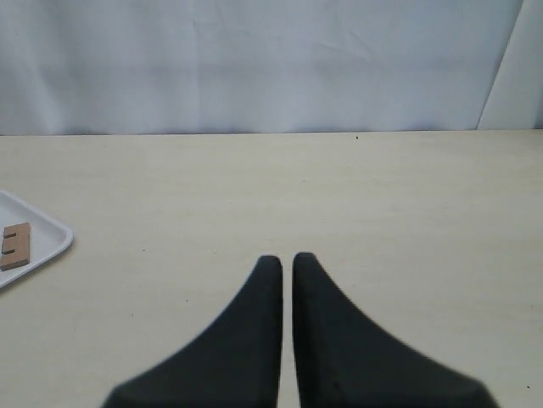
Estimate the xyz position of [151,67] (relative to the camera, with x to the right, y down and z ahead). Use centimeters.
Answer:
(-18.5, -18.6, 65.4)

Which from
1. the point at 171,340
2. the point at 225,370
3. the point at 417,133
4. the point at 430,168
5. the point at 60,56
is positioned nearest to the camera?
the point at 225,370

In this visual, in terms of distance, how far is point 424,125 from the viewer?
0.71 meters

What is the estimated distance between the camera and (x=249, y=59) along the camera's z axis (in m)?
0.65

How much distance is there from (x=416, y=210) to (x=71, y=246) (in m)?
0.39

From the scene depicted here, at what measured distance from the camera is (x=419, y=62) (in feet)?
2.12

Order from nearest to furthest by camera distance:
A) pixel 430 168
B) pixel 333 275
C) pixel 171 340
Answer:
pixel 171 340 → pixel 333 275 → pixel 430 168

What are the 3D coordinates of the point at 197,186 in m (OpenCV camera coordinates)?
(-0.098, -0.001, 0.561)

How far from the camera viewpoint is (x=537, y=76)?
2.157ft

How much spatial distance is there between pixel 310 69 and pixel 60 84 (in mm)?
397

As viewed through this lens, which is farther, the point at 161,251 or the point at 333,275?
the point at 161,251

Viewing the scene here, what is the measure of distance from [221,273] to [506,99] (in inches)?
21.78

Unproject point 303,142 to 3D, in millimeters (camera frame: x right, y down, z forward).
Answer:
(53, -73, 680)

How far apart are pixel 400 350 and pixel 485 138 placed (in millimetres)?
708

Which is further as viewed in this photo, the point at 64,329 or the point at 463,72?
the point at 463,72

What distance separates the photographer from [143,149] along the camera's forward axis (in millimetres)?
668

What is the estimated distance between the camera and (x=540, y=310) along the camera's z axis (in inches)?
14.42

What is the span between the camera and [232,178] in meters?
0.58

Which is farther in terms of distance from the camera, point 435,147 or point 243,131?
point 243,131

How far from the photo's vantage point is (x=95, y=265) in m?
0.42

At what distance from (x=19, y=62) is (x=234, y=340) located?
0.73 metres

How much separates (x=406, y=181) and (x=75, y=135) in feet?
1.79

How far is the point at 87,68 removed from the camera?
2.153 feet
